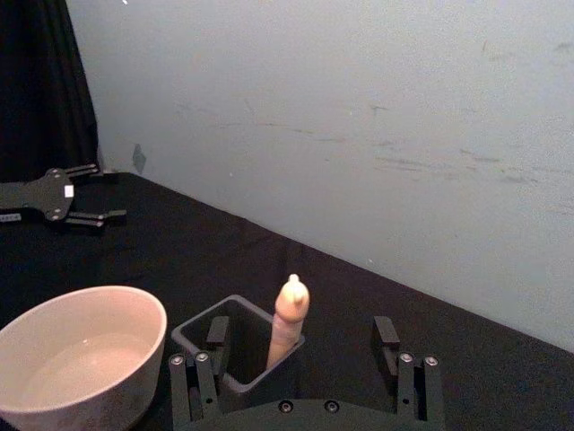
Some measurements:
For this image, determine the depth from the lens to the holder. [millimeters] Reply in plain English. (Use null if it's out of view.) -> Along the camera's viewing axis, the holder is 238mm out.
